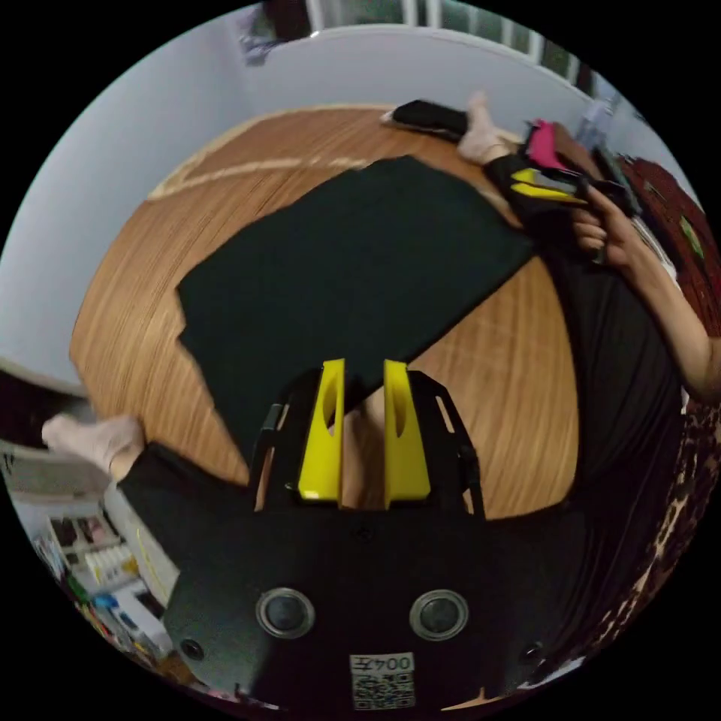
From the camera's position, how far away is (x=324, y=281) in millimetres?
281

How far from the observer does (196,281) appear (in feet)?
0.989

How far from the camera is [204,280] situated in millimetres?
300

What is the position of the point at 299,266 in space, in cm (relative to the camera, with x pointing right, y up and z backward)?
(-9.6, 15.1, -28.7)

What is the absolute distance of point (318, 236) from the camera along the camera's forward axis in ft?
0.951

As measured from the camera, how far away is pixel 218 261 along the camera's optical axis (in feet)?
0.988

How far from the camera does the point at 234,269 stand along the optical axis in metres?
0.288

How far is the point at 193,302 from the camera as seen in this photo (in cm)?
29.5

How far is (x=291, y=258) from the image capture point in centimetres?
28.6

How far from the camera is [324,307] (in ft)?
0.894
